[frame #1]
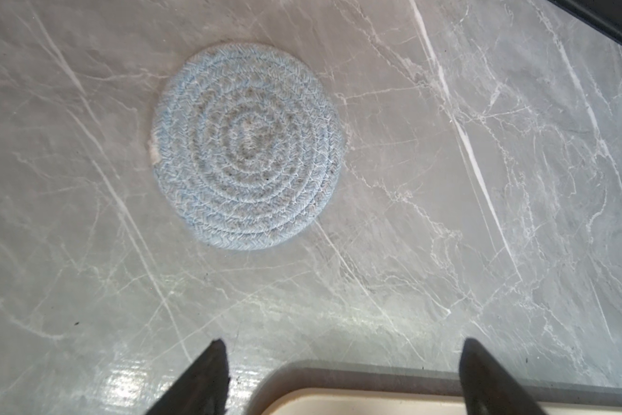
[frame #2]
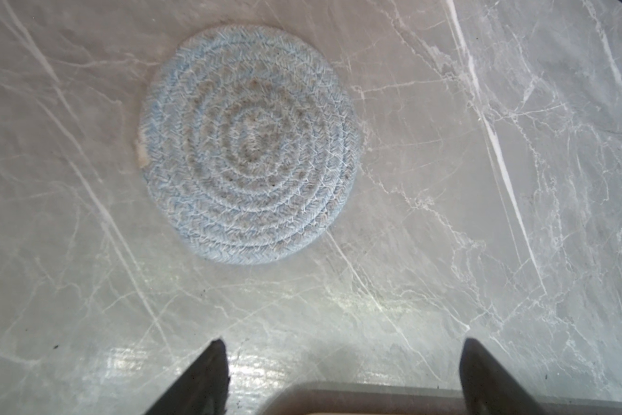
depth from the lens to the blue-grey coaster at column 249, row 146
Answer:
15.4 centimetres.
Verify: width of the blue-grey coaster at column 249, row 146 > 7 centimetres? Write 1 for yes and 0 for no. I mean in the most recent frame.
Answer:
1
